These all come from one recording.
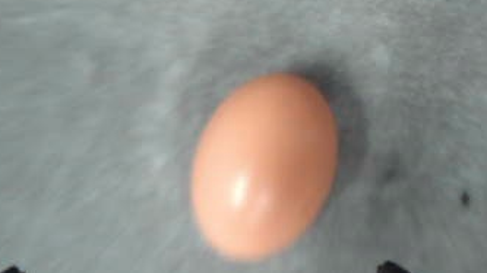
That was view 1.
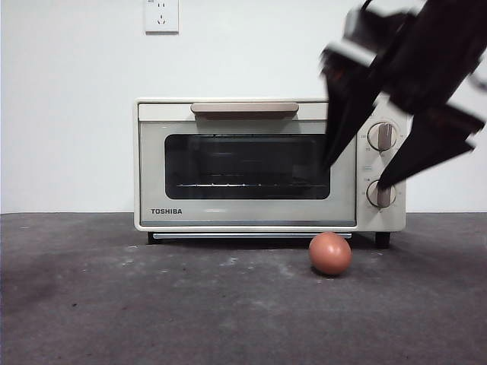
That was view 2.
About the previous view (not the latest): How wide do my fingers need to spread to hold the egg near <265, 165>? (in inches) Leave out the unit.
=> 1.8
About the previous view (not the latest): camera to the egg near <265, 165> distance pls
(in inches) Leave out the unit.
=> 7.6
